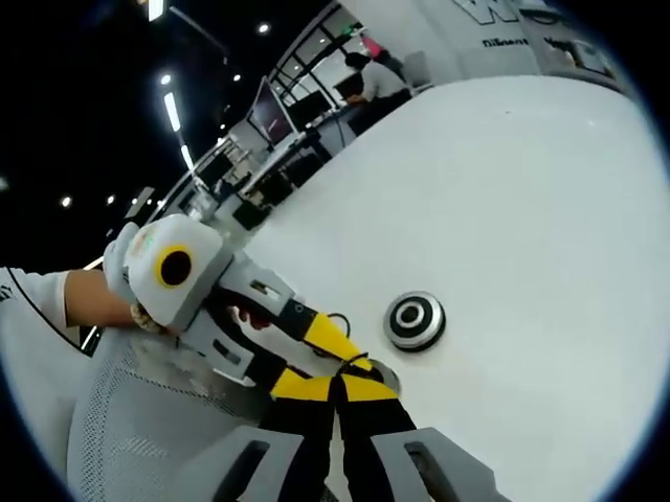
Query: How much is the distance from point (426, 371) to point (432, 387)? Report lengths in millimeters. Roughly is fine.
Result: about 12 millimetres
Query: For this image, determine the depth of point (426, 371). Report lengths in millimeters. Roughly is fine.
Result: about 125 millimetres
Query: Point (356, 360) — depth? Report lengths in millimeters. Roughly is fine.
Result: about 127 millimetres
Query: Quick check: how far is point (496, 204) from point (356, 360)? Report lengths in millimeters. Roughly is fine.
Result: about 191 millimetres
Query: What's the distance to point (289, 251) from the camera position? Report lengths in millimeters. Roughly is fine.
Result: about 358 millimetres
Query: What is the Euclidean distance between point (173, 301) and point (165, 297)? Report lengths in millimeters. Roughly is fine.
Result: about 6 millimetres
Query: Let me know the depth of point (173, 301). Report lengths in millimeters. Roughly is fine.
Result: about 111 millimetres
